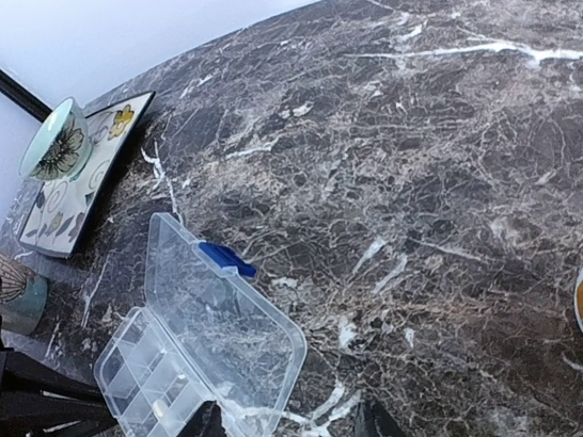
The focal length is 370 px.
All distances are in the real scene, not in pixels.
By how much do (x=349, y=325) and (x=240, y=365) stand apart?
64mm

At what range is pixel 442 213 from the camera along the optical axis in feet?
0.562

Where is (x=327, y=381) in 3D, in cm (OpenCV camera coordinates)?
(1.7, 7.6, 15.9)

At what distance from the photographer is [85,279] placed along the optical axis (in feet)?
0.990

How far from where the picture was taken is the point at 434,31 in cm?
23.7

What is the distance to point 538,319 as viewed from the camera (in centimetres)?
12.6

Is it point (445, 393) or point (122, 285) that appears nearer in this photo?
point (445, 393)

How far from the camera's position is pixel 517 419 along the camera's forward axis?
0.365 feet

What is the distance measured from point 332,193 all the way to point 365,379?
0.106 meters

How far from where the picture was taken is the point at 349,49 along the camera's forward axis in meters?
0.271

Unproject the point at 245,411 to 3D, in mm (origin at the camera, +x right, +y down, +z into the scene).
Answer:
(-24, 100, 170)

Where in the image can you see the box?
(172,385)

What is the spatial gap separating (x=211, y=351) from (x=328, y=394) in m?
0.076

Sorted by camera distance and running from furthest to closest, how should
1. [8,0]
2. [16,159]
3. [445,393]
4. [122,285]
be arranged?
1. [16,159]
2. [8,0]
3. [122,285]
4. [445,393]

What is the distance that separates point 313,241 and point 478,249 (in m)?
0.088

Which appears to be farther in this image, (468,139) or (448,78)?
(448,78)

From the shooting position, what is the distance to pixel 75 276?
0.316 meters

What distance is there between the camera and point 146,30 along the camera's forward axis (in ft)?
1.470
